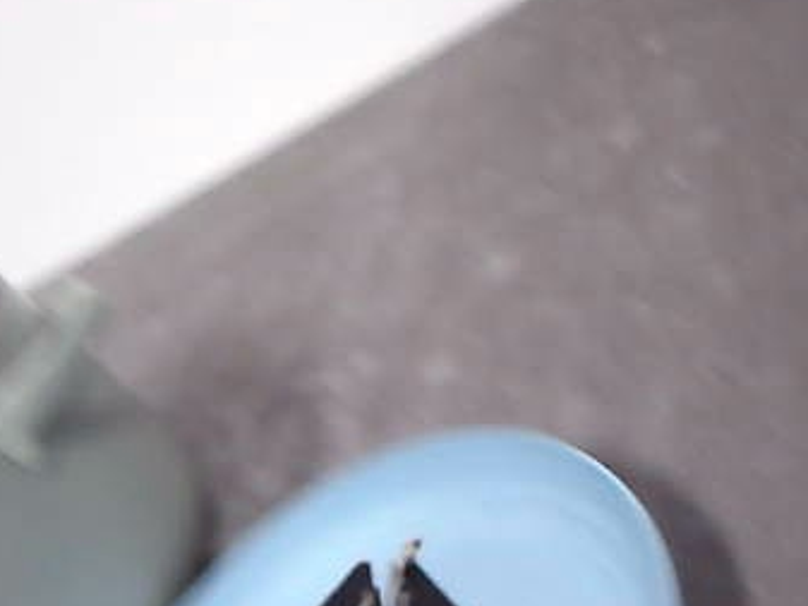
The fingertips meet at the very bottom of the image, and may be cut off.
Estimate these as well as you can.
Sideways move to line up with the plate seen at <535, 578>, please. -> 4.4 centimeters to the right
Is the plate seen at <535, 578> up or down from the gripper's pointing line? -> down
